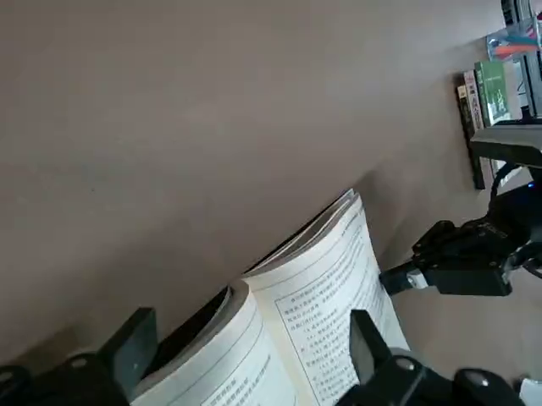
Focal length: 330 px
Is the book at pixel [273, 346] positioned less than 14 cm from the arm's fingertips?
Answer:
yes
